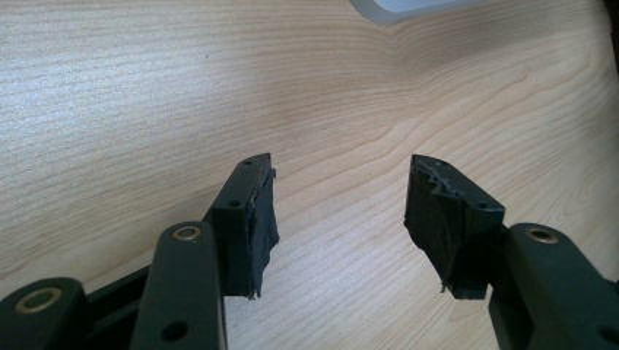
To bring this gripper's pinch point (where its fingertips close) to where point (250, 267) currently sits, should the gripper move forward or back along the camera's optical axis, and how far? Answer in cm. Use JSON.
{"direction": "back", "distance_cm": 3.6}

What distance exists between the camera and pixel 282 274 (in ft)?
0.460

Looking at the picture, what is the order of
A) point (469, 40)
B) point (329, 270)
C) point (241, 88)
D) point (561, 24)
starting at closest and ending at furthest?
1. point (241, 88)
2. point (329, 270)
3. point (469, 40)
4. point (561, 24)

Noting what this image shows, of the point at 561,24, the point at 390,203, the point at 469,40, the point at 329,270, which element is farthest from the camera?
the point at 561,24

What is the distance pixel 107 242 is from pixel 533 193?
29.2 centimetres

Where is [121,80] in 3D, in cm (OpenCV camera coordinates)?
(-6.4, -3.2, 10.8)

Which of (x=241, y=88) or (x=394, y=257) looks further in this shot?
(x=394, y=257)

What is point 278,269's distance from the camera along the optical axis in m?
0.139

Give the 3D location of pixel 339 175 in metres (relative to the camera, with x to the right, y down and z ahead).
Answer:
(0.015, 0.000, 0.156)

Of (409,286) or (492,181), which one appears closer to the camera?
(409,286)

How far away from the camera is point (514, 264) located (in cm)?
6.5

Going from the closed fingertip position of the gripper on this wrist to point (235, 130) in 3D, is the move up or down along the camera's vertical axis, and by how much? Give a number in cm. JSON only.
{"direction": "up", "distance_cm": 2.6}

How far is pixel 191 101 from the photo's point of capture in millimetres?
120

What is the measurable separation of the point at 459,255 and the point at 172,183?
9.7 cm

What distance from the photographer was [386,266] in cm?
17.2

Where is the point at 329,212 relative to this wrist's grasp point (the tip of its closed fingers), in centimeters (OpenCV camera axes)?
(0.0, 1.0, 3.9)

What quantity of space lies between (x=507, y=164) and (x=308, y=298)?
0.184m

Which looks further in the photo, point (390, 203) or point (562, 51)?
point (562, 51)

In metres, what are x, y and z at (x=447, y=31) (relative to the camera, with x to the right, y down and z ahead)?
(0.086, -0.090, 0.198)

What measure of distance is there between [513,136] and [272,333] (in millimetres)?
221

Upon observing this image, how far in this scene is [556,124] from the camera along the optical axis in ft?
0.905

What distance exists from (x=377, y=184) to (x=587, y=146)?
27.9cm

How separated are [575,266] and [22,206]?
0.142 meters

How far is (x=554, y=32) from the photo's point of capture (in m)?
0.272

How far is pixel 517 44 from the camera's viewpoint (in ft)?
0.792

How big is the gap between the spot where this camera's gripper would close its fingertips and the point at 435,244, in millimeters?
39

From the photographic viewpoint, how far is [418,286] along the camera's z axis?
186 mm
